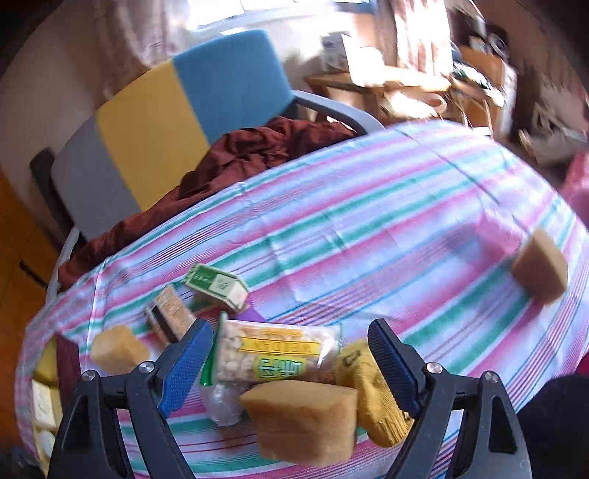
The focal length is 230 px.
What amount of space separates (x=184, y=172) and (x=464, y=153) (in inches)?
35.08

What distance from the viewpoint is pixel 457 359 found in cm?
14.1

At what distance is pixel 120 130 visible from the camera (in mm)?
580

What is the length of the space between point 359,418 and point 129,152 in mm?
987

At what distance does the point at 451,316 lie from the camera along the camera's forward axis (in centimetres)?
16.6

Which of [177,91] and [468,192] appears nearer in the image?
[468,192]

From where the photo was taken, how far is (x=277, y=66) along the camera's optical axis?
2.059 ft

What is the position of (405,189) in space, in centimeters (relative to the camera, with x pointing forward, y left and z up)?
(27.7, -16.2, 9.5)

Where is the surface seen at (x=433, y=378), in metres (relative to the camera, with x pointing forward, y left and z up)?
(0.061, -0.052, -0.044)

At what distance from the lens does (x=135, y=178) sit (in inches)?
27.91

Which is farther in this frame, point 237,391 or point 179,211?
point 179,211

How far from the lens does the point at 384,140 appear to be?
36.6cm

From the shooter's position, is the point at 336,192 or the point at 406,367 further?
the point at 336,192

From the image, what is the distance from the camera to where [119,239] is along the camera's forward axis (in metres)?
0.369

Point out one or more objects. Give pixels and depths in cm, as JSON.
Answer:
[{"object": "green-and-white carton", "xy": [217, 284], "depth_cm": 22.2}, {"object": "cloth", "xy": [368, 206], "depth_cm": 27.4}, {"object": "snack packet", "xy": [276, 356], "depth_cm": 15.4}, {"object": "yellow glove", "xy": [376, 398], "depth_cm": 11.1}]

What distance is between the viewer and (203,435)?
0.500ft

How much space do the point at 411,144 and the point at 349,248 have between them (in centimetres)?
27.7

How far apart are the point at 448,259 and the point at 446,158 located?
8.91 inches
